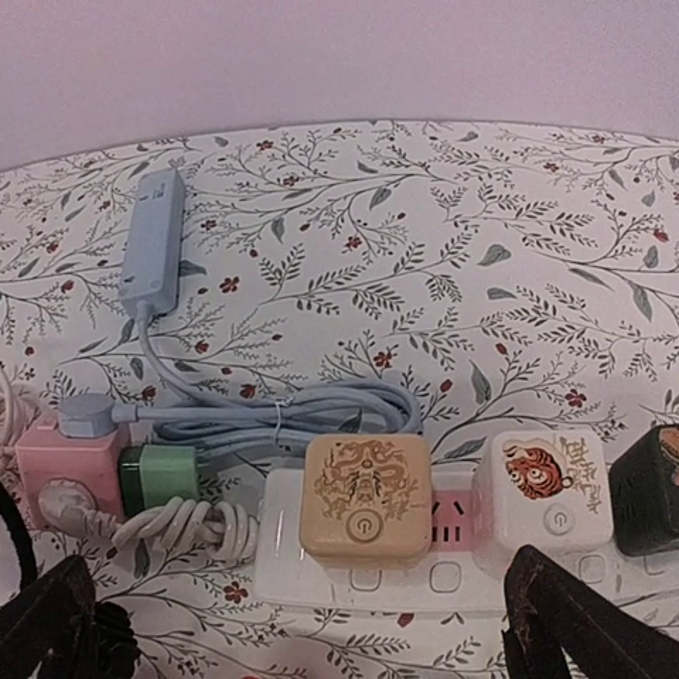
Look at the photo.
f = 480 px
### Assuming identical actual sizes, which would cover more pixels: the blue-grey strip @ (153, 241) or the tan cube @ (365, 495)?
the tan cube

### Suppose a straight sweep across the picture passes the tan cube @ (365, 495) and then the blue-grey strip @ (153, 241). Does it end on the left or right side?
left

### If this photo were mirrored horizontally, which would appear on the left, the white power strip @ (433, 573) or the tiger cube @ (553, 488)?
the tiger cube

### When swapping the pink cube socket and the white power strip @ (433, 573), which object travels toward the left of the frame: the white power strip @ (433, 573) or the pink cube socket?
the white power strip

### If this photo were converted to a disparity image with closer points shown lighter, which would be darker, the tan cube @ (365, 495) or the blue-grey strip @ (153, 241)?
the blue-grey strip

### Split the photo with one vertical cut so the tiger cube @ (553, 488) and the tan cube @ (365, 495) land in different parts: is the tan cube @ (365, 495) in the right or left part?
left

